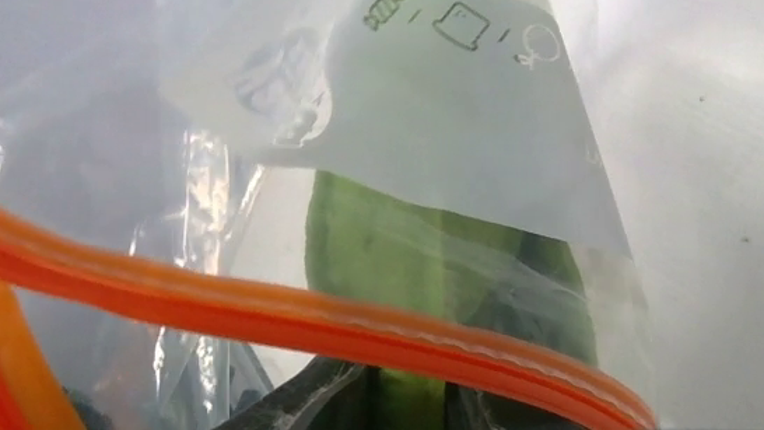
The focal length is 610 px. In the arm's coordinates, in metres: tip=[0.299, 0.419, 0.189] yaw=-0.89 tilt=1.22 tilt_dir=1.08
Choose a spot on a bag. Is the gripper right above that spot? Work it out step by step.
Bag: pixel (150, 184)
Going straight down, the gripper lands at: (692, 352)
Error right in the picture ≈ -0.335 m
Error up in the picture ≈ 0.126 m
Picture right, in the arm's axes = (cos(yaw), sin(yaw)) = (cos(-0.89), sin(-0.89)) = (0.629, -0.777)
Picture up, in the arm's axes = (-sin(yaw), cos(yaw)) = (0.777, 0.629)
Move = error right × picture right + error up × picture up = -0.335 × (0.629, -0.777) + 0.126 × (0.777, 0.629) = (-0.113, 0.340) m
Target = tip + move = (0.299, 0.419) + (-0.113, 0.340) = (0.186, 0.759) m
Length of the move = √((-0.113)² + 0.340²) = 0.358 m
Lined up (within 0.02 m)? 0.358 ≥ 0.02, so no
